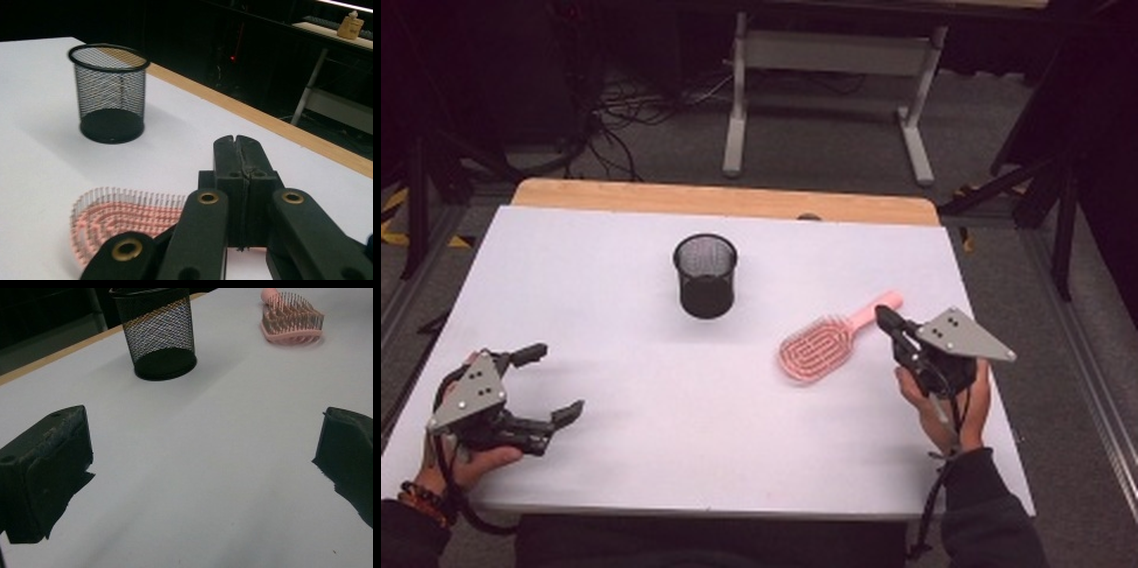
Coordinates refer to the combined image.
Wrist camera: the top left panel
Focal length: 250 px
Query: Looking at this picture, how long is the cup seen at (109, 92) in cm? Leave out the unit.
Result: 12.5
